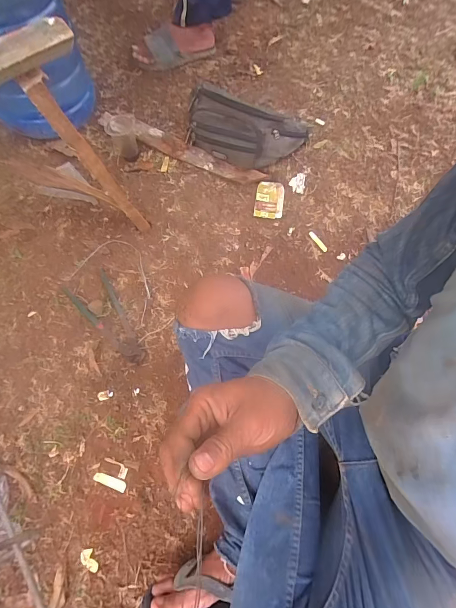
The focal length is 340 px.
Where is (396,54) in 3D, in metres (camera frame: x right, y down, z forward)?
(0.522, -0.773, 1.062)

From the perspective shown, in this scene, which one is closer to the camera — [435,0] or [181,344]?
[181,344]

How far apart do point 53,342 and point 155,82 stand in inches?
31.54

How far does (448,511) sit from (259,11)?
1423mm

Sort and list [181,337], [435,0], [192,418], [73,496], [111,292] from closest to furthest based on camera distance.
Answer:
[192,418] → [181,337] → [73,496] → [111,292] → [435,0]

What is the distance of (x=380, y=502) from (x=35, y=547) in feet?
1.764

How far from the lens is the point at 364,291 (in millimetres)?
353

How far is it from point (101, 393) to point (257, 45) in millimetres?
1120

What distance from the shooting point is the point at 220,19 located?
41.40 inches

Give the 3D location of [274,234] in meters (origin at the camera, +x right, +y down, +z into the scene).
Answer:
(0.109, -0.165, 0.810)

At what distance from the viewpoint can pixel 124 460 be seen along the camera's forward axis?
23.96 inches

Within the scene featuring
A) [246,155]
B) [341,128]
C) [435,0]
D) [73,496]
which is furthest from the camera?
[435,0]

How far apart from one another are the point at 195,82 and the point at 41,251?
674 millimetres

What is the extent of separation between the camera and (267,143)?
82.3 cm

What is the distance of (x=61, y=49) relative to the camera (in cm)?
45.1

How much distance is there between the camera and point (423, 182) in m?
0.861

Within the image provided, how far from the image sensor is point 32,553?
55.1cm

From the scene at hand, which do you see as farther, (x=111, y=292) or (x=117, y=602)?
(x=111, y=292)

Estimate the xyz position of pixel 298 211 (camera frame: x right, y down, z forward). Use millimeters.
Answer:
(172, -225, 831)

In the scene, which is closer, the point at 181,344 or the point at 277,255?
the point at 181,344

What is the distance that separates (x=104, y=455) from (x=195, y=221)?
527 millimetres

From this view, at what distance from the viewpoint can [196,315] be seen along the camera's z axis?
48.4 cm

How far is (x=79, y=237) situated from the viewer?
0.798 meters
